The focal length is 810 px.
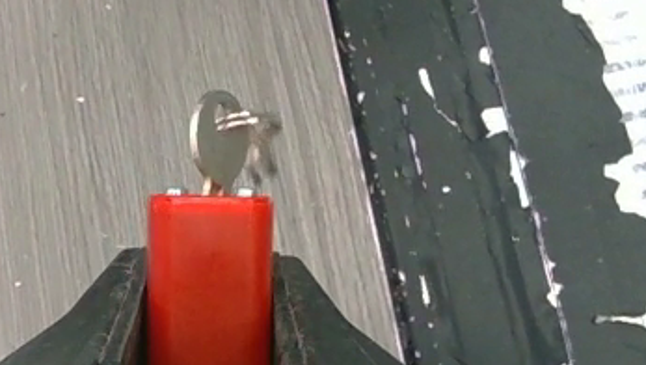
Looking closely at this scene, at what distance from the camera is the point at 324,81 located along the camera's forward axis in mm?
371

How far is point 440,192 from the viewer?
35.5cm

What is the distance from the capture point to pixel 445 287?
0.348m

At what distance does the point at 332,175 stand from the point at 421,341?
80mm

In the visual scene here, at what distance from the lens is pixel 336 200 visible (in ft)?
1.184

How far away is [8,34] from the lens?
0.401 meters

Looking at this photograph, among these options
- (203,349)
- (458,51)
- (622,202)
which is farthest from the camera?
(458,51)

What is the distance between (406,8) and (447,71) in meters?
0.036

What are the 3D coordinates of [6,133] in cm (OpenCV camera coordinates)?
(-16.0, -2.5, 39.0)

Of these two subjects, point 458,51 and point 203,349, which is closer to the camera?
point 203,349

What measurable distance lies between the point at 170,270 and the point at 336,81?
0.884 feet

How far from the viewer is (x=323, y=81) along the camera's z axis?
372mm

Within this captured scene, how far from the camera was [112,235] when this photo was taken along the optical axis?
372 mm

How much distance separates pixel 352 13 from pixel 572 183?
12.1cm

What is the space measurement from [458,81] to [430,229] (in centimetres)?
6.7

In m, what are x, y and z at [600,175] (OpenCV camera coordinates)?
(0.112, -0.003, 0.346)

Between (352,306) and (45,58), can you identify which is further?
(45,58)

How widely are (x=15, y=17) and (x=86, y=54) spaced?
48 mm

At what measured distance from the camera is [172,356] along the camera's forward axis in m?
0.109

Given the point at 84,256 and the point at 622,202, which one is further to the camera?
the point at 84,256

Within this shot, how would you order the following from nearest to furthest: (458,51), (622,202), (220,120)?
1. (220,120)
2. (622,202)
3. (458,51)

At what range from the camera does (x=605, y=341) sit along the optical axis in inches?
13.12

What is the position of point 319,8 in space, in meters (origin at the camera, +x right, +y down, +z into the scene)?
(-0.003, -0.082, 0.379)
